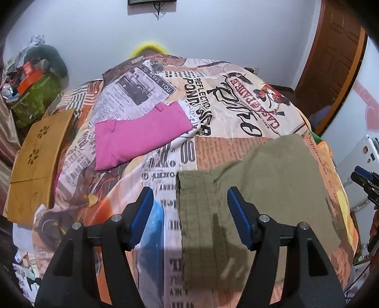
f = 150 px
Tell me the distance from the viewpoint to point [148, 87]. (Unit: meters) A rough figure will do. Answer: 0.48 m
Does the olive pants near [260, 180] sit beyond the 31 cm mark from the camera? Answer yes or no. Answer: no
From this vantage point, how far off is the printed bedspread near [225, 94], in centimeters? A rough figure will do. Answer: 48 cm
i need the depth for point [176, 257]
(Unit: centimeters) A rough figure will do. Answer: 15 cm
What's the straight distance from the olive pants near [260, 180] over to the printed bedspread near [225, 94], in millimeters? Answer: 350 mm
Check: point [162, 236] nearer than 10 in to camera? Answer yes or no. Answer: yes
